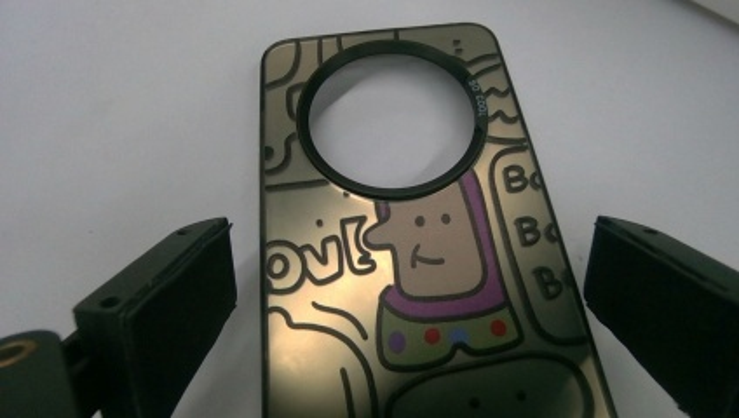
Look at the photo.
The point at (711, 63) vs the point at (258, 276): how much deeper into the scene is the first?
2.5 centimeters.
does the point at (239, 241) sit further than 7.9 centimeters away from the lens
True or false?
True.
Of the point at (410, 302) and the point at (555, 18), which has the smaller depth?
The point at (410, 302).
